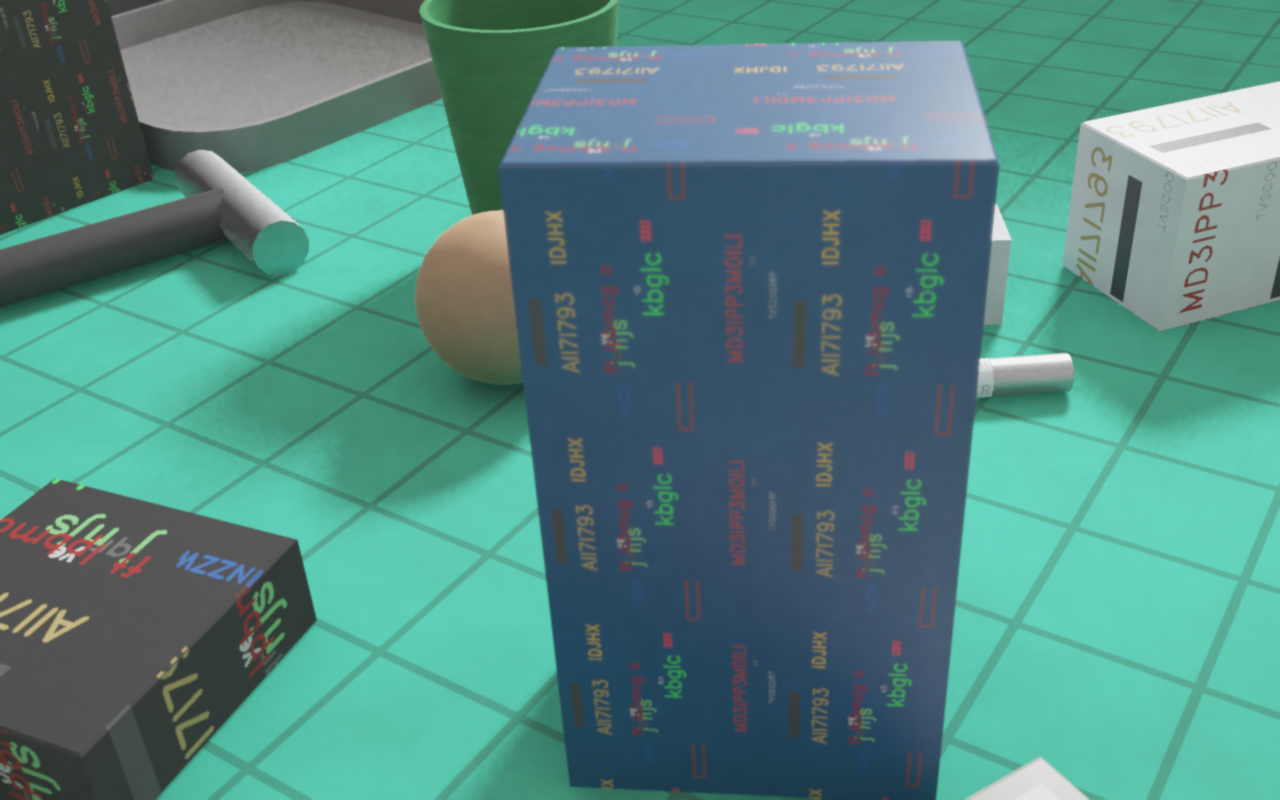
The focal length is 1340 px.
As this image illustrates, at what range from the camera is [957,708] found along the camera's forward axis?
37.1cm

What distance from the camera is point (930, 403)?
0.28m

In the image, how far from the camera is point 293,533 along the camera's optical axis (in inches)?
17.85

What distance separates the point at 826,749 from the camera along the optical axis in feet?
1.10

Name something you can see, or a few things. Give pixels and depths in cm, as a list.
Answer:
- hammer [160,234]: 62.1 cm
- battery [1025,375]: 49.3 cm

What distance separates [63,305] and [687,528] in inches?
16.16

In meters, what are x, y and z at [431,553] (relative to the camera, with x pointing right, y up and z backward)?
(-0.068, -0.050, -0.441)

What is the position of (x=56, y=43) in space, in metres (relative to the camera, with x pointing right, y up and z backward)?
(-0.287, 0.175, -0.659)

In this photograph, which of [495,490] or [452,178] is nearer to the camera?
[495,490]

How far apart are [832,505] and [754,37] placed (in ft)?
2.08

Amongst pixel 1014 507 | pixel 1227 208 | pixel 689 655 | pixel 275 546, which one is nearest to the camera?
pixel 689 655

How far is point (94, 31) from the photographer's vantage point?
26.41 inches

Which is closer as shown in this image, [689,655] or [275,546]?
[689,655]

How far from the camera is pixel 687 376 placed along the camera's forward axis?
281mm

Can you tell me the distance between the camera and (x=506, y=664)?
1.296ft

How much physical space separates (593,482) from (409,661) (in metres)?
0.13

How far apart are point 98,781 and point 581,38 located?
0.34 metres

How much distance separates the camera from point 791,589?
1.015 ft
